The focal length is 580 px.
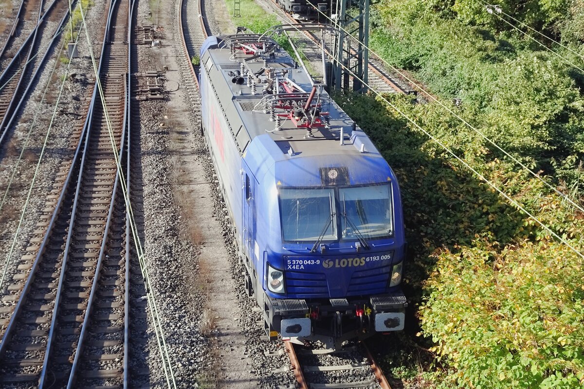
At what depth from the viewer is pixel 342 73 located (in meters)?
20.0

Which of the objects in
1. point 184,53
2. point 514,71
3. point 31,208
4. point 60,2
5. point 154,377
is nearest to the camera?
point 154,377

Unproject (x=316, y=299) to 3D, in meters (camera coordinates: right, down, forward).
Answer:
(0.37, 1.63, 9.07)

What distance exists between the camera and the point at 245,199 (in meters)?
9.91

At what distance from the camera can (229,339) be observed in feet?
33.1

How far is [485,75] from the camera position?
2097 centimetres

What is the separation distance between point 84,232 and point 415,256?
761 centimetres

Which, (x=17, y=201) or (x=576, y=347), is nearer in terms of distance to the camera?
(x=576, y=347)

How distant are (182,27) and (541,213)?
2406 centimetres

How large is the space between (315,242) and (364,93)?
1186 centimetres

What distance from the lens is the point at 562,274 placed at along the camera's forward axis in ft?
26.6

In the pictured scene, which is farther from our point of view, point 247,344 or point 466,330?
point 247,344

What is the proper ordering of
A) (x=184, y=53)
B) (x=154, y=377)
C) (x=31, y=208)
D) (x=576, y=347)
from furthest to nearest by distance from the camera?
(x=184, y=53), (x=31, y=208), (x=154, y=377), (x=576, y=347)

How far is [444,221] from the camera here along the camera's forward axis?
10.6 metres

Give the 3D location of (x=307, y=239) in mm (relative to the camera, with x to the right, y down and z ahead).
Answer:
(229, 672, 8711)

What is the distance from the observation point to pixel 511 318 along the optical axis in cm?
791

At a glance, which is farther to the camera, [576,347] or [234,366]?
[234,366]

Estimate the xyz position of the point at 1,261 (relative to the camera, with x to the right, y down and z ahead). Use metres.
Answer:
(-6.00, 1.39, 12.05)

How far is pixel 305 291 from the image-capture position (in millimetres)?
8961

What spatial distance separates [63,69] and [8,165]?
8807 millimetres

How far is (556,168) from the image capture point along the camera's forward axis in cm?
1539

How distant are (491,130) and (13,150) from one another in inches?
526

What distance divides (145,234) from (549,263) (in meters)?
8.62
